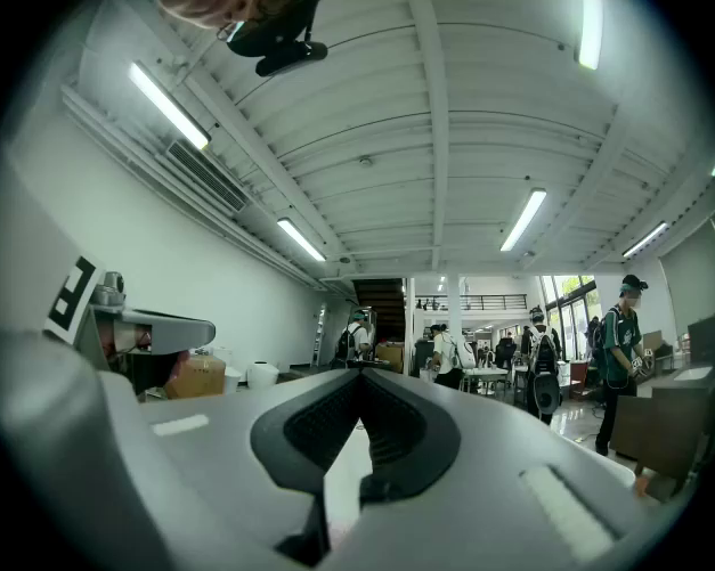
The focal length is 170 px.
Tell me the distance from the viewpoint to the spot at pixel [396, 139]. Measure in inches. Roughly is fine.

49

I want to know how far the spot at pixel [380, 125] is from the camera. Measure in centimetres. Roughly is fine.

115

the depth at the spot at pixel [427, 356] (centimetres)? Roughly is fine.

302

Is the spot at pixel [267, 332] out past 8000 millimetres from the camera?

no

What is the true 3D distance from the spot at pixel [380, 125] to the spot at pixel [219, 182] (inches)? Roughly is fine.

79

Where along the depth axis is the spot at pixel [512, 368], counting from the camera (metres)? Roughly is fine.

2.63

